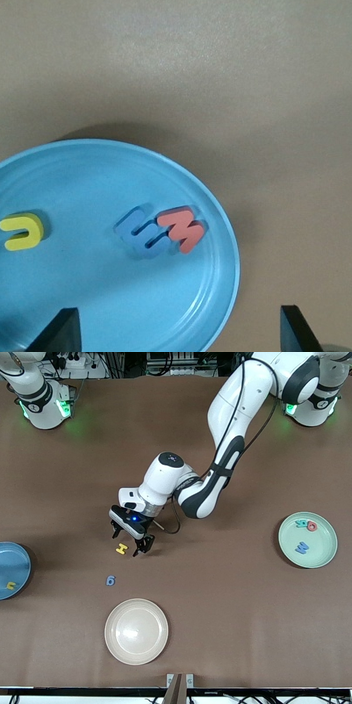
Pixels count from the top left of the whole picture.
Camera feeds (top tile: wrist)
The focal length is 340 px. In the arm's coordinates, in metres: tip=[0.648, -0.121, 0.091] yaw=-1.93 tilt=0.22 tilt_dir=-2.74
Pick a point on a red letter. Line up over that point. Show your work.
Red letter: at (182, 228)
Going straight down, the gripper lands at: (169, 239)
Offset right in the image: about 0.010 m
Offset up in the image: about 0.008 m
Image right, in the arm's axes = (cos(yaw), sin(yaw)) = (cos(-1.93), sin(-1.93)) = (-0.352, -0.936)
Image up, in the arm's axes = (-sin(yaw), cos(yaw)) = (0.936, -0.352)
Move = offset right * image right + offset up * image up = 0.010 * (-0.352, -0.936) + 0.008 * (0.936, -0.352) = (0.004, -0.012) m
Target = tip + move = (0.648, -0.121) + (0.004, -0.012) = (0.652, -0.133) m
Distance to move = sqrt(0.004^2 + (-0.012)^2) = 0.013 m
Lined up before moving (within 0.02 m)? 0.013 < 0.02, so yes
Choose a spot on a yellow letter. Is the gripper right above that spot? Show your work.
Yellow letter: at (23, 230)
Going straight down, the gripper lands at: (169, 239)
Offset right in the image: about -0.099 m
Offset up in the image: about 0.012 m
Image right, in the arm's axes = (cos(yaw), sin(yaw)) = (cos(-1.93), sin(-1.93)) = (-0.352, -0.936)
Image up, in the arm's axes = (-sin(yaw), cos(yaw)) = (0.936, -0.352)
Move = offset right * image right + offset up * image up = -0.099 * (-0.352, -0.936) + 0.012 * (0.936, -0.352) = (0.046, 0.088) m
Target = tip + move = (0.648, -0.121) + (0.046, 0.088) = (0.694, -0.033) m
Distance to move = sqrt(0.046^2 + 0.088^2) = 0.099 m
Lined up (within 0.02 m)? 0.099 >= 0.02, so no
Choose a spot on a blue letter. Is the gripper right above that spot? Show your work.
Blue letter: at (140, 230)
Going straight down, the gripper lands at: (169, 239)
Offset right in the image: about -0.020 m
Offset up in the image: about 0.007 m
Image right, in the arm's axes = (cos(yaw), sin(yaw)) = (cos(-1.93), sin(-1.93)) = (-0.352, -0.936)
Image up, in the arm's axes = (-sin(yaw), cos(yaw)) = (0.936, -0.352)
Move = offset right * image right + offset up * image up = -0.020 * (-0.352, -0.936) + 0.007 * (0.936, -0.352) = (0.014, 0.016) m
Target = tip + move = (0.648, -0.121) + (0.014, 0.016) = (0.662, -0.105) m
Distance to move = sqrt(0.014^2 + 0.016^2) = 0.021 m
Lined up (within 0.02 m)? 0.021 >= 0.02, so no
